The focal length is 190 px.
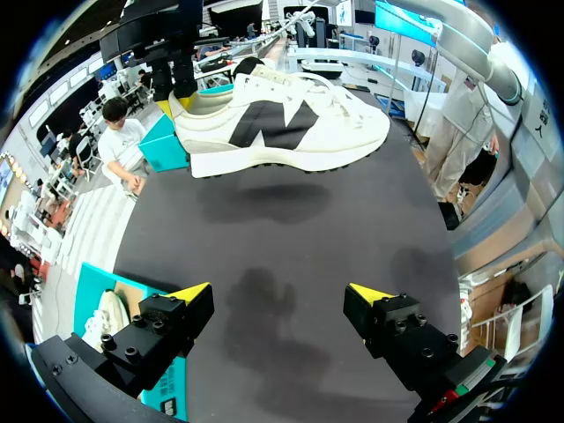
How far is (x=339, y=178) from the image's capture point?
0.473 meters

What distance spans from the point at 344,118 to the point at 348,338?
0.360 m

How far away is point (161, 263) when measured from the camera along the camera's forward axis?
0.391 metres

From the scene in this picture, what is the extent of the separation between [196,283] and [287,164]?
1.049 ft

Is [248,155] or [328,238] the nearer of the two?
[248,155]

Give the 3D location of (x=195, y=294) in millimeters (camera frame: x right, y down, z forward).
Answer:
(-45, 42, 85)

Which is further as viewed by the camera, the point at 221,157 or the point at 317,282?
the point at 317,282

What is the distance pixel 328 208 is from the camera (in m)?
0.429

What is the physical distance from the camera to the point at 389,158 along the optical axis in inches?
19.74

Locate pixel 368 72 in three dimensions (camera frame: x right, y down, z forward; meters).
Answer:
(2.191, -3.547, 3.222)

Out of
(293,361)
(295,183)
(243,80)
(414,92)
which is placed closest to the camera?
(243,80)

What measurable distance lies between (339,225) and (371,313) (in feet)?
1.132

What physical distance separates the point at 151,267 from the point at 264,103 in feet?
1.519

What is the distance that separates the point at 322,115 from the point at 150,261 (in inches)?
19.85

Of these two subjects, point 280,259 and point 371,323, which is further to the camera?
point 280,259

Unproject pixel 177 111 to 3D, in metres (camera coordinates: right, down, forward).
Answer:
(-0.119, -0.120, 0.167)

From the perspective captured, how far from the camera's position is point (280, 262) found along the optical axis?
0.375 m

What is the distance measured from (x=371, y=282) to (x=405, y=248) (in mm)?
123

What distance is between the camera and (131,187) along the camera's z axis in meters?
0.948

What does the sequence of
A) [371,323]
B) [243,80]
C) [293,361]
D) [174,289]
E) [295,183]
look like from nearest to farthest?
[371,323], [243,80], [293,361], [174,289], [295,183]

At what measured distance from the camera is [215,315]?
32.5 centimetres

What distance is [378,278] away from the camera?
0.332 metres

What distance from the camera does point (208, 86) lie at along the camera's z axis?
2.551 meters
